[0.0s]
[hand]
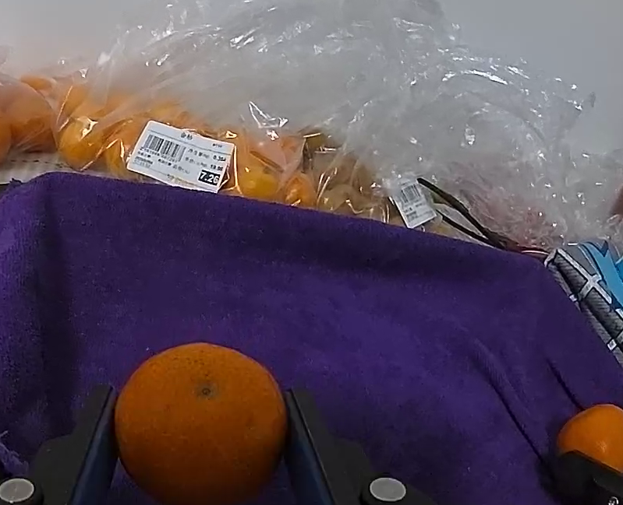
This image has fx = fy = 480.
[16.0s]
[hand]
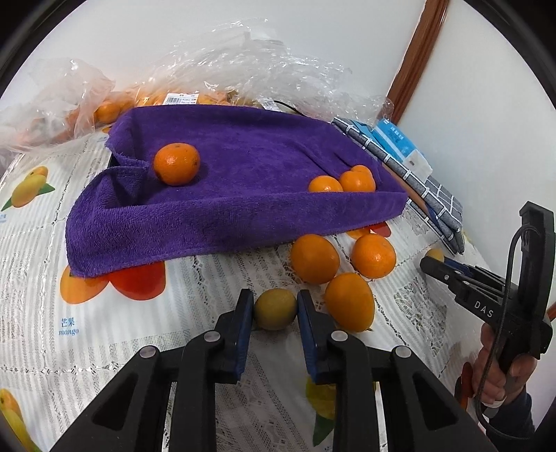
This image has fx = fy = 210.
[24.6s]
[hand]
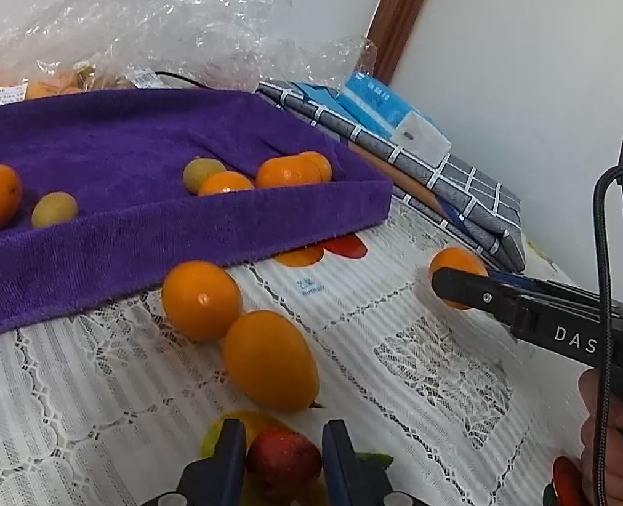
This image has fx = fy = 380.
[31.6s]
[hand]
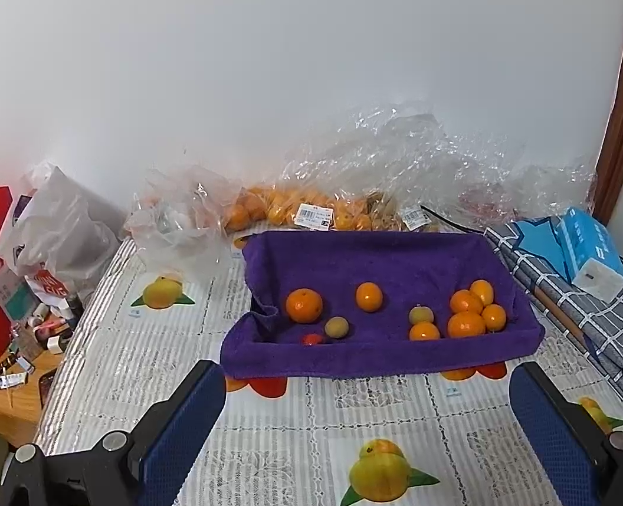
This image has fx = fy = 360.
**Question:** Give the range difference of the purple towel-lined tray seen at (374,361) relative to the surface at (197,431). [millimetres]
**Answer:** 255

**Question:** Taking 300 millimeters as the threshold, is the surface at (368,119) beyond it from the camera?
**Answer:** Yep.

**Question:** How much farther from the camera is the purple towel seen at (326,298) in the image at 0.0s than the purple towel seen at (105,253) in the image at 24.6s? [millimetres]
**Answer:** 107

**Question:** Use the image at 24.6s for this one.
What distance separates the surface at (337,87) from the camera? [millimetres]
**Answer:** 578

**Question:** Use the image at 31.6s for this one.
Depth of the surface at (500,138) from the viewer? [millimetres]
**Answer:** 603

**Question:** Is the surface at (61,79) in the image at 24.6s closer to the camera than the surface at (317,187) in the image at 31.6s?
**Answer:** Yep.

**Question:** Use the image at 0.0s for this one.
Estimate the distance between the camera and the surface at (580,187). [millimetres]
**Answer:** 510

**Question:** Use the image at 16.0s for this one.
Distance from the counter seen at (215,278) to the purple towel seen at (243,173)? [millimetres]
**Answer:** 118

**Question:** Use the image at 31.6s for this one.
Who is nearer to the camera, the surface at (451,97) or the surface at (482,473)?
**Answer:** surface at (482,473)

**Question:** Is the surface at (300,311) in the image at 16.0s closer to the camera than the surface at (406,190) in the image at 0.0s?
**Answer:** Yep.

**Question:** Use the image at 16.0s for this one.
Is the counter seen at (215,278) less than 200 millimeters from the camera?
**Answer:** Yep.

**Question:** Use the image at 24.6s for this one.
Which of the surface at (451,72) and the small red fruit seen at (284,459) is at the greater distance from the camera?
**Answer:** surface at (451,72)

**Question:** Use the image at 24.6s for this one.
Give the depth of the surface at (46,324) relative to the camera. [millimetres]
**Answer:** 129

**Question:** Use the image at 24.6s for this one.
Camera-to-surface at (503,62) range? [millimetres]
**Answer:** 566

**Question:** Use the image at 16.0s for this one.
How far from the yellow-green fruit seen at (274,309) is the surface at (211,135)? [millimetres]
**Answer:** 235

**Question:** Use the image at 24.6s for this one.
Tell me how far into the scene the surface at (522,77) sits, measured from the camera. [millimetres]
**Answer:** 550

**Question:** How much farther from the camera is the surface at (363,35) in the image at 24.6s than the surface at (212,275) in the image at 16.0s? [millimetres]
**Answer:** 542

